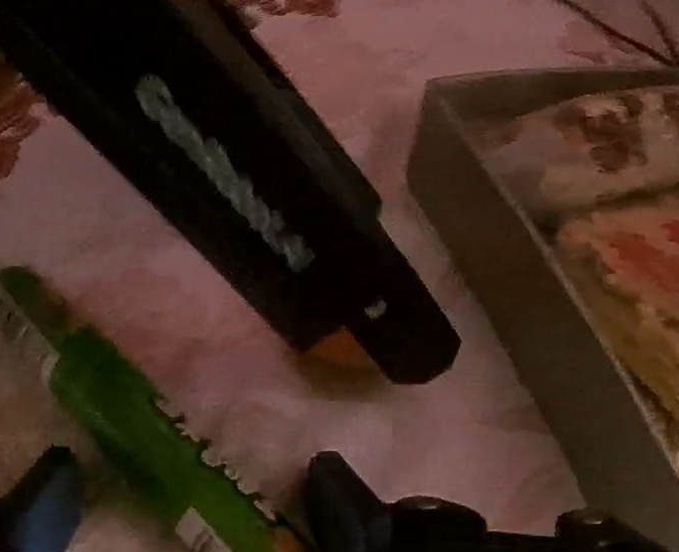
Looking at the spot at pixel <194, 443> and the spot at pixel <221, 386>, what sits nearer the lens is the spot at pixel <194, 443>.
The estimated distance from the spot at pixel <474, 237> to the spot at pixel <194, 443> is 3.9 in.
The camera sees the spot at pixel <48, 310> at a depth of 6.3 in.
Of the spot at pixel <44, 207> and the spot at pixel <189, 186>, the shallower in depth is the spot at pixel <189, 186>.
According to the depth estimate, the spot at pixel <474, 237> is 8.0 in from the camera.
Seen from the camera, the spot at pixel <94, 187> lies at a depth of 8.2 in.
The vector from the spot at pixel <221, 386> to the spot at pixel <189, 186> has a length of 3.5 in.
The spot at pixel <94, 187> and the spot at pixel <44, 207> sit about 0.6 in from each other.
